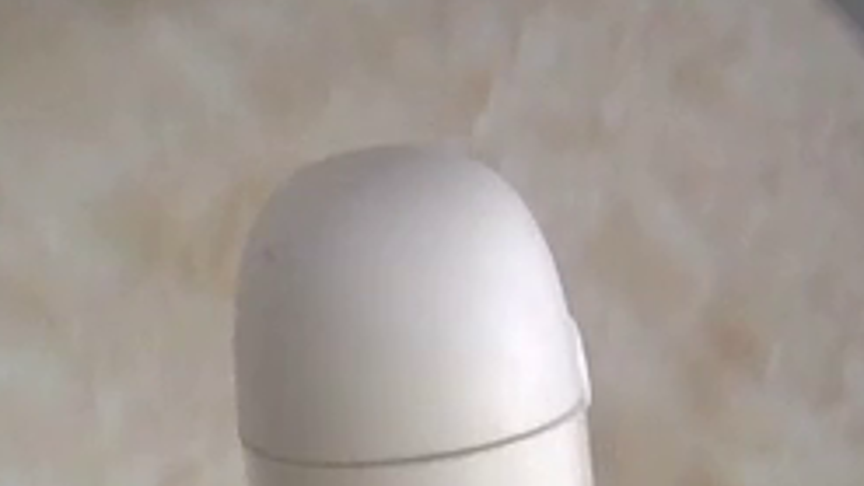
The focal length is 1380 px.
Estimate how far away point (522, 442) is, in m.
0.077
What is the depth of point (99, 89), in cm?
34.0
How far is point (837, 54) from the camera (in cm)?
63.5
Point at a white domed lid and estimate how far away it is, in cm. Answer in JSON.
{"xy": [400, 316], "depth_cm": 7.7}
